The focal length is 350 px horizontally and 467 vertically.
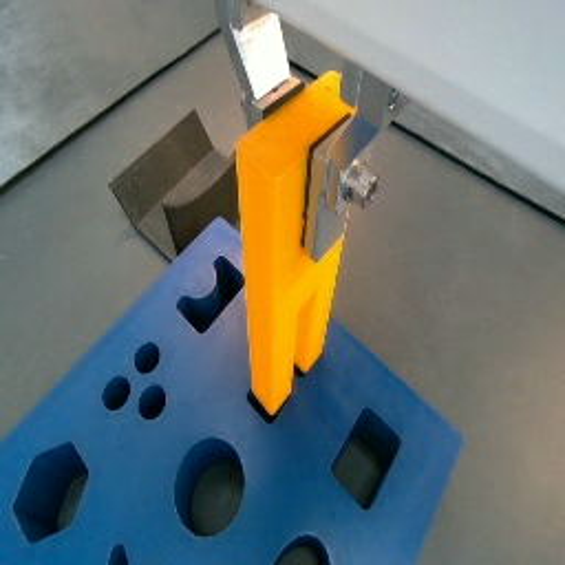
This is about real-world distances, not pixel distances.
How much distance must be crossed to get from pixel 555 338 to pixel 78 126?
0.55 m

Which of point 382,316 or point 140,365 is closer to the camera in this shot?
point 140,365

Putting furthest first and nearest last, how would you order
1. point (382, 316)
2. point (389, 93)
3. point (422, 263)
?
point (422, 263) → point (382, 316) → point (389, 93)

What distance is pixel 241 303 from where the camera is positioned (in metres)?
0.27

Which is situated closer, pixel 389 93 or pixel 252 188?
pixel 389 93

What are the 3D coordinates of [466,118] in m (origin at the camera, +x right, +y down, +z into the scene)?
(0.036, -0.024, 0.065)

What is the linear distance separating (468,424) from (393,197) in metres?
0.19

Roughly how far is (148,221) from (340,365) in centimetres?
23.6

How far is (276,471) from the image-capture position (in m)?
0.21

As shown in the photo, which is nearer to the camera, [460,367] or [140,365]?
[140,365]

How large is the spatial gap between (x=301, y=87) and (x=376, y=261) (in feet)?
0.78

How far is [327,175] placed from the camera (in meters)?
0.11

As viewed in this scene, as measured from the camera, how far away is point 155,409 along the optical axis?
250 mm

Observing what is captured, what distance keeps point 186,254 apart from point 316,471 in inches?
6.45

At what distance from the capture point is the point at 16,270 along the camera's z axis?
34.6 cm

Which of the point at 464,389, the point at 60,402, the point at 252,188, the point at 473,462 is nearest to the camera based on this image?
the point at 252,188

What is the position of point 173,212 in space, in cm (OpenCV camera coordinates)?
(-8.6, -4.5, 28.9)

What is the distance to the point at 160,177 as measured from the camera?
376 mm

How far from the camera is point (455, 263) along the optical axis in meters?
0.34

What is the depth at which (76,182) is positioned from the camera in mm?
401

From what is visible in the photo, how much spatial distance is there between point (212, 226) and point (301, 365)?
127 mm

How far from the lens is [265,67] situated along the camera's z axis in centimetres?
12.2

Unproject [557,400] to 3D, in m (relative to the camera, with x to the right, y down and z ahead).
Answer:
(0.233, 0.072, 0.283)
